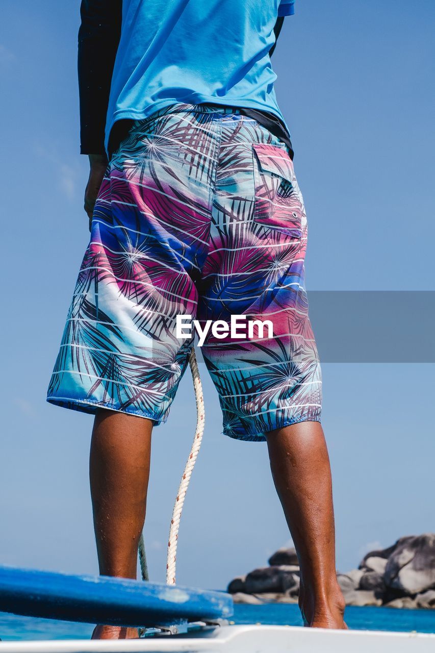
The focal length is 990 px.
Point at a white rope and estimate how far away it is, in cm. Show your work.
Pixel: (181, 484)
Edge pixels: (168, 584), (193, 347)
Apparent size = √((193 - 168)² + (584 - 347)²) = 238 px
Real size ≈ 45.0 cm
Depth = focal length × real size / apparent size = 990 × 45.0 / 238 = 187.2 cm
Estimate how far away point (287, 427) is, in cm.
184.0
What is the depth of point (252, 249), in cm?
187.8
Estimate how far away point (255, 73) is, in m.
1.992
